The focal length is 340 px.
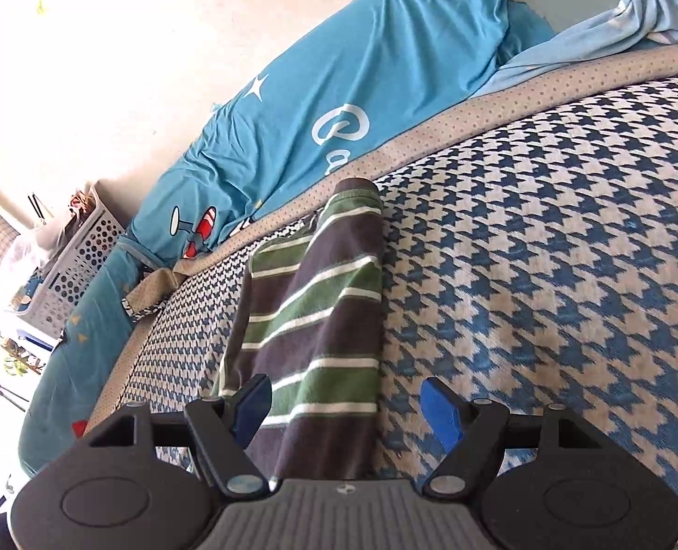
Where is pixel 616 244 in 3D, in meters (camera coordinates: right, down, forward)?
(0.147, -0.020, 0.140)

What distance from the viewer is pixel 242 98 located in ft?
1.334

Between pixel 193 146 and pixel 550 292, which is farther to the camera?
pixel 193 146

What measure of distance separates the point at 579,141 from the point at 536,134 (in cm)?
4.1

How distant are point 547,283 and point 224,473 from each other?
0.573 ft

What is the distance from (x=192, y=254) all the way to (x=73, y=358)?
335 millimetres

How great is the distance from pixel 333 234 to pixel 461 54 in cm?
21.6

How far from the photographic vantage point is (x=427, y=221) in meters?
0.256

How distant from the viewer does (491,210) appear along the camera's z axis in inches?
8.53

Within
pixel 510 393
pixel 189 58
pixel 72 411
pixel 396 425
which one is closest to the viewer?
pixel 510 393

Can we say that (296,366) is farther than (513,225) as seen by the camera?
Yes

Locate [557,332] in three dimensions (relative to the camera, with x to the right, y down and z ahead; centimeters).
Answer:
(10.9, 2.7, 14.5)

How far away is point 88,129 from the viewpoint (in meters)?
0.593

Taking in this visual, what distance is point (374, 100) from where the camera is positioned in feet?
1.098

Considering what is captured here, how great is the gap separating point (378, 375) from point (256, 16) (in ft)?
1.550

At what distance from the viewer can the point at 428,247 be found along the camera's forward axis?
0.787ft

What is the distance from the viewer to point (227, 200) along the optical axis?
1.653ft

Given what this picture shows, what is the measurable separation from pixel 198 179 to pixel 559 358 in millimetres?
534

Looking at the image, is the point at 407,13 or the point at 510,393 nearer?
the point at 510,393

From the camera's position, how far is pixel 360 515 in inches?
1.85

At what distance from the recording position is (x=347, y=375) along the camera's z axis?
20.0cm

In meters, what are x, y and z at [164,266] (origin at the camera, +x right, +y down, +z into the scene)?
(-0.390, -0.025, 0.707)

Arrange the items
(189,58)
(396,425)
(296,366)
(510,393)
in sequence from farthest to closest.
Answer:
1. (189,58)
2. (296,366)
3. (396,425)
4. (510,393)
